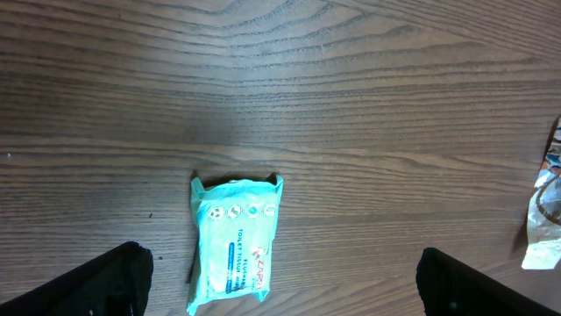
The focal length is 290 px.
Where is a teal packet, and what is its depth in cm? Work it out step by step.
Pixel: (234, 206)
Endpoints: (198, 244), (270, 246)
Span in pixels = √((270 - 198)² + (246 - 244)²) = 72 px
True span ≈ 6.3 cm
Depth = focal length · true span / span in pixels = 290 · 6.3 / 72 = 25.4 cm
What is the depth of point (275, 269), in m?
0.293
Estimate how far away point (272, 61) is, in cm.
22.5
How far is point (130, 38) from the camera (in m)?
0.190
